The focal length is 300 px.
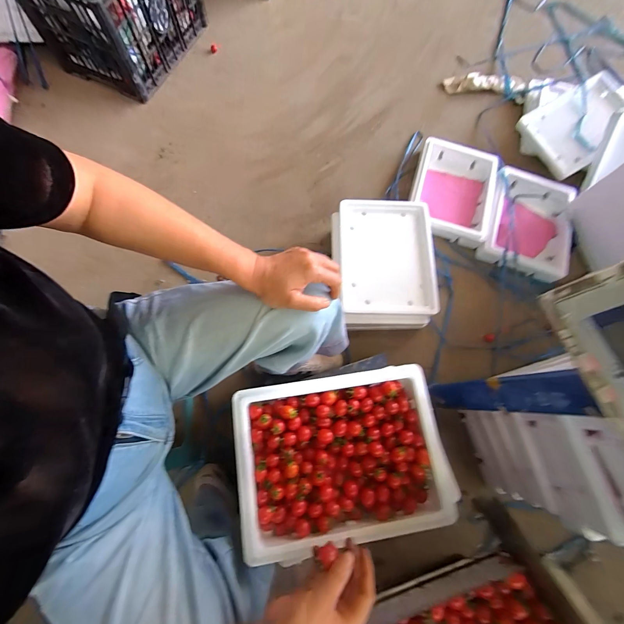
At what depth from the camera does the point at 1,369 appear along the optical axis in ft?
0.620

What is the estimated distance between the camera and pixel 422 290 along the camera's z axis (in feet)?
2.710

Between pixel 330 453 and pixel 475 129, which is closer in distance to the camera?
pixel 330 453

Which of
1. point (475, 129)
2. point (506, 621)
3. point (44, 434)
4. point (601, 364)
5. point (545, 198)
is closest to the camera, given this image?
point (44, 434)

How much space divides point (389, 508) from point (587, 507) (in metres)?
0.335

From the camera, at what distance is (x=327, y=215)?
99.1 centimetres

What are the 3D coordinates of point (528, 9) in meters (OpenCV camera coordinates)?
(0.950, -1.323, 1.293)

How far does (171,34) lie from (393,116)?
33.62 inches

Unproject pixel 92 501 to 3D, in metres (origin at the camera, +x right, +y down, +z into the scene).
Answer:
(-0.261, 0.226, 0.352)

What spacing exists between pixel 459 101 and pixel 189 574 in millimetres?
1547

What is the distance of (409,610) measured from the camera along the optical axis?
0.377 m

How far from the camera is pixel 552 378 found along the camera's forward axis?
38.5 centimetres

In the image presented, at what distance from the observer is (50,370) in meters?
0.218

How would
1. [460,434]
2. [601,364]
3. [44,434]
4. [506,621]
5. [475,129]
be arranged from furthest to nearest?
[475,129] → [460,434] → [506,621] → [601,364] → [44,434]

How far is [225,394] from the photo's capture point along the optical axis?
77.1cm

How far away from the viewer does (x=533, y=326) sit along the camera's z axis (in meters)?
0.894

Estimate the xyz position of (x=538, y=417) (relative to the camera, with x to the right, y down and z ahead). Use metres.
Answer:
(0.429, 0.200, 0.560)

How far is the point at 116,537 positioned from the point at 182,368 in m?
0.226

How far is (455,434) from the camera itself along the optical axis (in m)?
0.823

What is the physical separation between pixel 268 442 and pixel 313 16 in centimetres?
162.6

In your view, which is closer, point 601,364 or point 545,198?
point 601,364

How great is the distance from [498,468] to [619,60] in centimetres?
173.5

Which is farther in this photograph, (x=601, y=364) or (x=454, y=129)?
(x=454, y=129)
